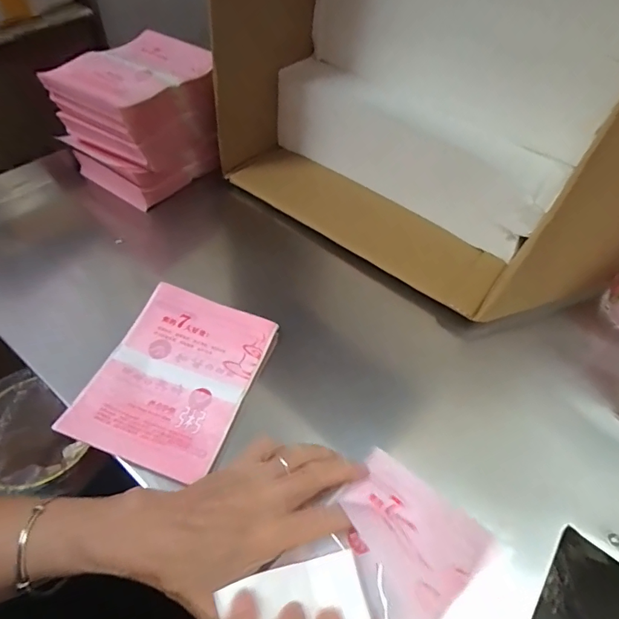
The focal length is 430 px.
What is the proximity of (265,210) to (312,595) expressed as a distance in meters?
0.39

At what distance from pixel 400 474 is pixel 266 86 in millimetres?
476

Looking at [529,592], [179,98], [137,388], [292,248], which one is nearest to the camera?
[529,592]

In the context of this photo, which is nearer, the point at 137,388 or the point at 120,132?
the point at 137,388

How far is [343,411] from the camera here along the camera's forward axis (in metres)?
0.77

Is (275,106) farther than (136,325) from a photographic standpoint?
Yes

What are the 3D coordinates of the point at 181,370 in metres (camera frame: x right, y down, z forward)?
(-0.115, 0.054, 0.386)

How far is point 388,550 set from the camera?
1.038 ft

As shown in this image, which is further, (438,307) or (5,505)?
(438,307)

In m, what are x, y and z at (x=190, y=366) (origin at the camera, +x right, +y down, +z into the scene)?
(-0.108, 0.051, 0.389)

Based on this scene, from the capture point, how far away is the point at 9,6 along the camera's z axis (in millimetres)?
539

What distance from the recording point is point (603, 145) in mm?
283

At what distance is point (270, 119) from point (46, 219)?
41.1cm

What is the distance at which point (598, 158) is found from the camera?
290mm

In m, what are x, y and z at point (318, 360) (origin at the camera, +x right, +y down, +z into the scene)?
(0.016, 0.087, 0.736)

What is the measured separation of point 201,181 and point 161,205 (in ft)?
0.21

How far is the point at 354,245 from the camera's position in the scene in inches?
23.05

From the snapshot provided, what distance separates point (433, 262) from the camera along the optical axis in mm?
530

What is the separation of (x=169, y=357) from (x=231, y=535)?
17.5cm

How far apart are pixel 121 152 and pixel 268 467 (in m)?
0.38

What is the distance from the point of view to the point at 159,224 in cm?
54.6

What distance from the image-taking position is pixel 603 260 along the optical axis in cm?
41.3

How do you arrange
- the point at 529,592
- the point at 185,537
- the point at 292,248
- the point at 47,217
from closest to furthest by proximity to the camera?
the point at 185,537 < the point at 529,592 < the point at 292,248 < the point at 47,217
